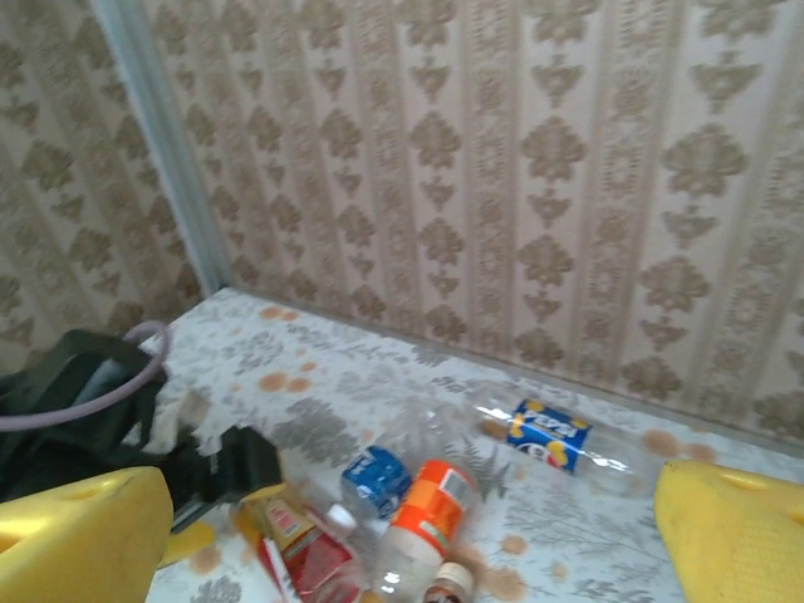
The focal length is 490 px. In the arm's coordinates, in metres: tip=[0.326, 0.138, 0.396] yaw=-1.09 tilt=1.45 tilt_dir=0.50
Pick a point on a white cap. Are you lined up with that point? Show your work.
White cap: at (454, 572)
Spot straight below the gripper: below the image
Error right in the image ~ 0.009 m
Error up in the image ~ 0.172 m
Image right, in the arm's axes = (cos(yaw), sin(yaw)) = (cos(-1.09), sin(-1.09)) = (0.462, -0.887)
Image up, in the arm's axes = (-sin(yaw), cos(yaw)) = (0.887, 0.462)
Move = error right * image right + error up * image up = 0.009 * (0.462, -0.887) + 0.172 * (0.887, 0.462) = (0.157, 0.071) m
Target = tip + move = (0.326, 0.138) + (0.157, 0.071) = (0.483, 0.209) m
Distance to move = sqrt(0.157**2 + 0.071**2) = 0.172 m
Lined up (within 0.02 m)? 0.172 >= 0.02, so no
